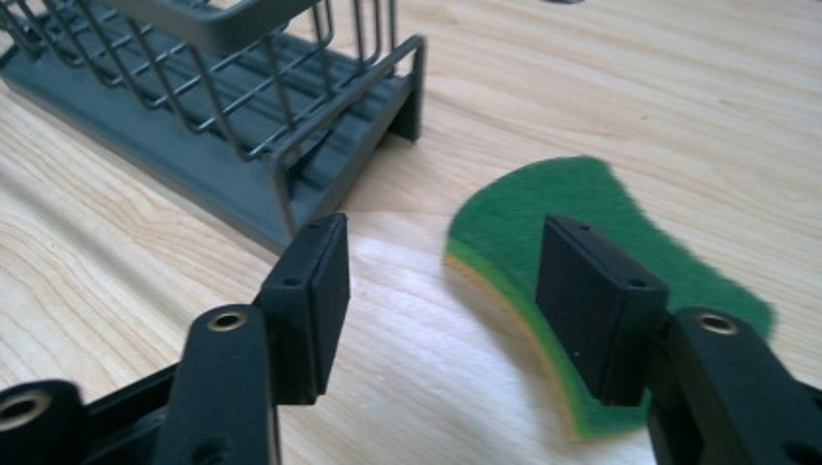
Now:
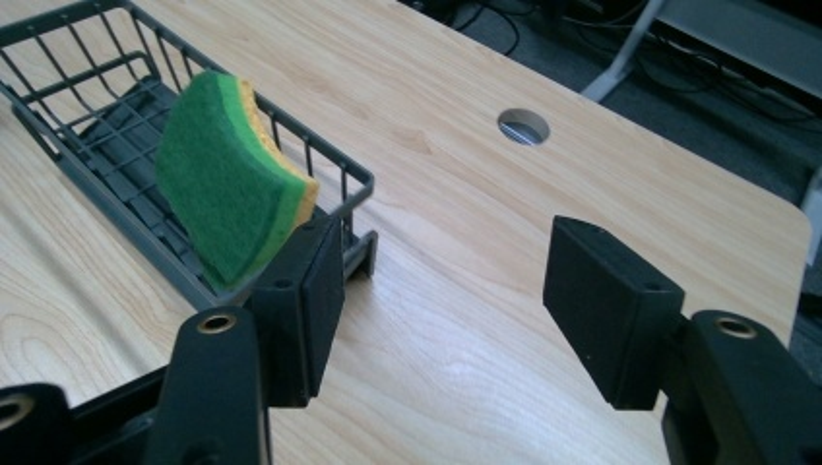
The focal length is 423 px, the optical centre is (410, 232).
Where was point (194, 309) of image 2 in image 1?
[193, 201]
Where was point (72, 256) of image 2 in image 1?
[27, 168]
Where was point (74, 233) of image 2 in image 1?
[29, 145]
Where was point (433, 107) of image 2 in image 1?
out of view
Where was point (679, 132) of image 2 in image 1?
hidden
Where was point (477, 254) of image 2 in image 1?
[544, 106]
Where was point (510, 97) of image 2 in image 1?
out of view
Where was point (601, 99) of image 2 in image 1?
hidden
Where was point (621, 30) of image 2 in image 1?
out of view
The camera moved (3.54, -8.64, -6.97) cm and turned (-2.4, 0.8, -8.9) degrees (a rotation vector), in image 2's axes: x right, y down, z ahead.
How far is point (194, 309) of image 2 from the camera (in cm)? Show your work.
Match in image 1: (193, 201)
Lens distortion: small
With the camera's turn undone = (193, 201) rotated by (2.4, -0.8, 8.9) degrees = (193, 149)
Disparity in y = 149 - 309 = -160 px
Pixels from centre = 149 - 232 = -83 px
Depth = (focal length * move down - pixels from centre * move ahead) / disparity = (423 * (-8.64) - (-83) * (-6.97)) / (-160) = (-3654.72 - 578.51) / (-160) = -4233.23 / (-160) = 26.5 cm
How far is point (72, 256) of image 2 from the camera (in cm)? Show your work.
Match in image 1: (27, 168)
Lens distortion: small
With the camera's turn undone = (27, 168) rotated by (2.4, -0.8, 8.9) degrees = (28, 88)
Disparity in y = 88 - 256 = -168 px
Pixels from centre = 88 - 232 = -144 px
Depth = (focal length * move down - pixels from centre * move ahead) / disparity = (423 * (-8.64) - (-144) * (-6.97)) / (-168) = (-3654.72 - 1003.68) / (-168) = -4658.4 / (-168) = 27.7 cm
